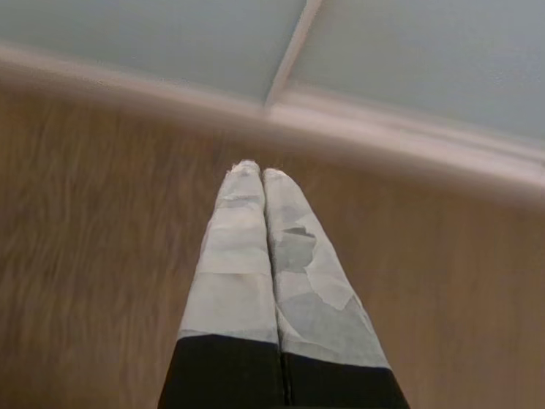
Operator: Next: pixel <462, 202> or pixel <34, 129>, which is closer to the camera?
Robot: pixel <34, 129>
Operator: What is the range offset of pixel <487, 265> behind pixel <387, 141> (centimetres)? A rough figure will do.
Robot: 15
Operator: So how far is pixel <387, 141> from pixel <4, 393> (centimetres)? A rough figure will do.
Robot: 65
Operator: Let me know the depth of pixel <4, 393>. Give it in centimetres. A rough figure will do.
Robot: 61
